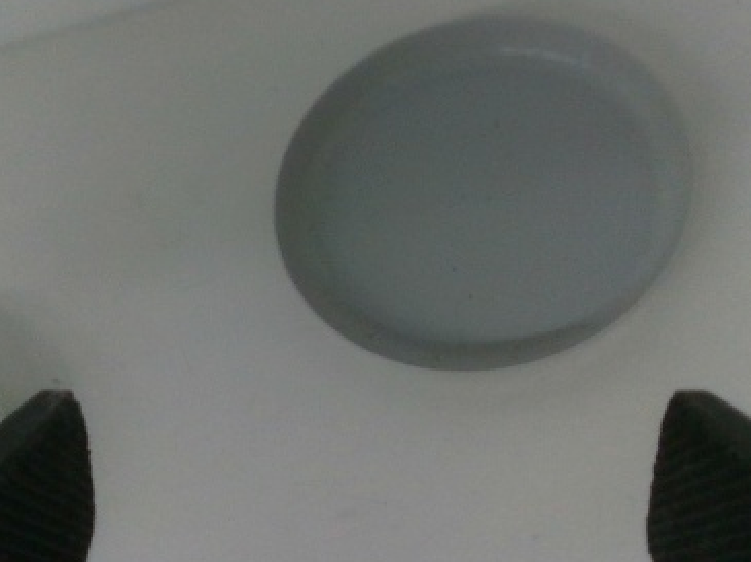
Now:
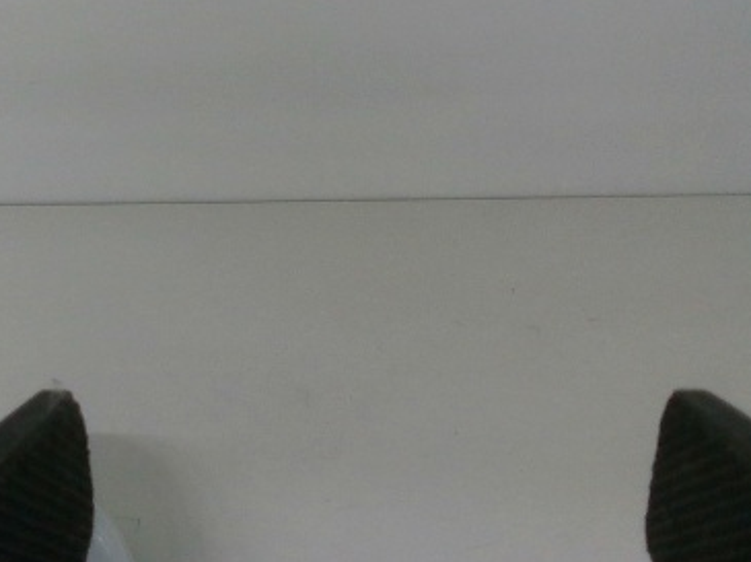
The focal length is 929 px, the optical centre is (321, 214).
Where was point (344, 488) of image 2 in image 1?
[197, 270]
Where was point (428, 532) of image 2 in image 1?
[286, 284]
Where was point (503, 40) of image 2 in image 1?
out of view
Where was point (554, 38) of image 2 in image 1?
out of view
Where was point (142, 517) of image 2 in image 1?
[1, 356]
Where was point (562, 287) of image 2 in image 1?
[379, 16]
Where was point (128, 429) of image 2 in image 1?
out of view
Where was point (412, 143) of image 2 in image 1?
out of view
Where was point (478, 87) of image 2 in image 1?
out of view
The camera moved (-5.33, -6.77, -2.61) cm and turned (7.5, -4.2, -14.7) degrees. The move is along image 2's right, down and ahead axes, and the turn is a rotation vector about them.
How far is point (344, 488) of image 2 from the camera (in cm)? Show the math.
Match in image 1: (197, 270)
Lens distortion: small
With the camera's turn undone = (197, 270) rotated by (-7.5, 4.2, 14.7) degrees = (238, 366)
Shift in y = 366 - 488 = -122 px
Pixels from centre = 366 - 214 = 152 px
Depth = (focal length × move down - pixels from centre × move ahead) / shift = (929 × (-6.77) - 152 × (-2.61)) / (-122) = (-6289.33 - (-396.72)) / (-122) = -5892.61 / (-122) = 48.3 cm
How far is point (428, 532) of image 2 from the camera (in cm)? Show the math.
Match in image 1: (286, 284)
Lens distortion: small
With the camera's turn undone = (286, 284) rotated by (-7.5, 4.2, 14.7) degrees = (321, 404)
Shift in y = 404 - 532 = -128 px
Pixels from centre = 404 - 214 = 190 px
Depth = (focal length × move down - pixels from centre × move ahead) / shift = (929 × (-6.77) - 190 × (-2.61)) / (-128) = (-6289.33 - (-495.9)) / (-128) = -5793.43 / (-128) = 45.3 cm
